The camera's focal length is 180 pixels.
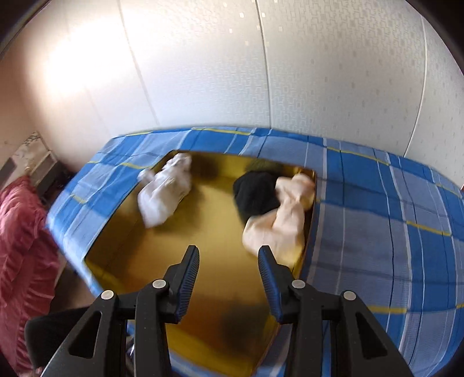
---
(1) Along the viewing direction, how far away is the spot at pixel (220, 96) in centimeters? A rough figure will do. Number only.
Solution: 45
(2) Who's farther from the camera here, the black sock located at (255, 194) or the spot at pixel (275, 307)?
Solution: black sock located at (255, 194)
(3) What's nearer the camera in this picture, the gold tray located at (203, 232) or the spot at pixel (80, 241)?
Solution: gold tray located at (203, 232)
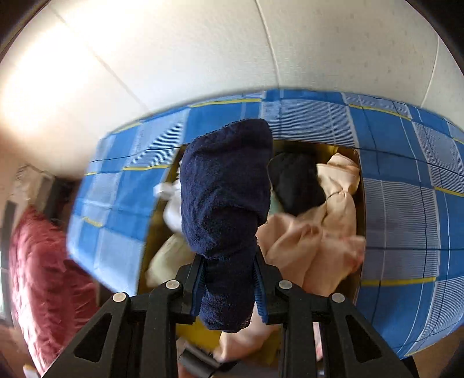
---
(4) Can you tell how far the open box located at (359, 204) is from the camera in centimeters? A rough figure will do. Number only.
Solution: 17
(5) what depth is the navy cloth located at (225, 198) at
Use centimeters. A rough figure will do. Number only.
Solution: 8
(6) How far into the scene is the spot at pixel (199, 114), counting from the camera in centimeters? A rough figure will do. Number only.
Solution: 40
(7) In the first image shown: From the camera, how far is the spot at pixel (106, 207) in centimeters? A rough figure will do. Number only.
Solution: 39
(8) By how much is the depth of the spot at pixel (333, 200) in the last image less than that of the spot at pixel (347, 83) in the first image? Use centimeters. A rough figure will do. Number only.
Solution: 10
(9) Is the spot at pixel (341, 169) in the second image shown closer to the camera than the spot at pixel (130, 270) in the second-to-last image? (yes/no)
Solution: yes
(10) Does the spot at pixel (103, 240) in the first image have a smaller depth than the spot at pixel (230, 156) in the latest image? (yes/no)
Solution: no
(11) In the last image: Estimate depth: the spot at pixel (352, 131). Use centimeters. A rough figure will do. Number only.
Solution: 25
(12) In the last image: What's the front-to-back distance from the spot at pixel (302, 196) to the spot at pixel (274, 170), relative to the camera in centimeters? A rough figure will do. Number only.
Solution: 3
